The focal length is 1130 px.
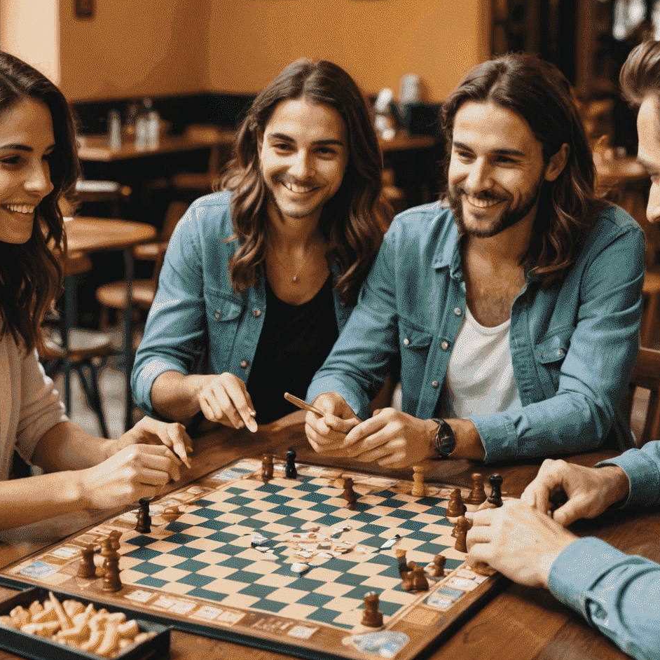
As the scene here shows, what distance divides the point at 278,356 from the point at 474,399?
1.63ft

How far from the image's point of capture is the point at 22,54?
6.62m

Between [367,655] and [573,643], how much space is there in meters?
0.25

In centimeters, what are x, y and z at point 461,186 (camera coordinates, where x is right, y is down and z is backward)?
(26, -28, -223)

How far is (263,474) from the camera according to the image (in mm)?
1866

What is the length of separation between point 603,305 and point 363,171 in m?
0.65

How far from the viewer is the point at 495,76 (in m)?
2.22

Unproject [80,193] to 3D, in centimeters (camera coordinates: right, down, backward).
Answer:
(-116, -63, -522)

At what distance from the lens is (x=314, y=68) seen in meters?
2.45

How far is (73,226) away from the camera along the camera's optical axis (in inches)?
187

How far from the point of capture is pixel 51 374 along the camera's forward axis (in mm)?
4345

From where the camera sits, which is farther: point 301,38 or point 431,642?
point 301,38

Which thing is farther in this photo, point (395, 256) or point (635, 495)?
point (395, 256)

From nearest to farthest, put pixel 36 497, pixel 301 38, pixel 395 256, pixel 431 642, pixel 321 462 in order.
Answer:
pixel 431 642 < pixel 36 497 < pixel 321 462 < pixel 395 256 < pixel 301 38

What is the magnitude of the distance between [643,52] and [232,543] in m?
0.87

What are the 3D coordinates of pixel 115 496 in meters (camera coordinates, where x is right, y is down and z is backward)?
(-0.30, 0.24, -1.63)

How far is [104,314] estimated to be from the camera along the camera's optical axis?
6842 mm

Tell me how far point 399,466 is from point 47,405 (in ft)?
2.15

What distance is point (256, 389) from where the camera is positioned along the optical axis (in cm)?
259

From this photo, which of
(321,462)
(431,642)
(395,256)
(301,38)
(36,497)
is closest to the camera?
(431,642)

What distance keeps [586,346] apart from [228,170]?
986 mm

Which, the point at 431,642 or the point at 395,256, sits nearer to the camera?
the point at 431,642

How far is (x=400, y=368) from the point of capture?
243 cm
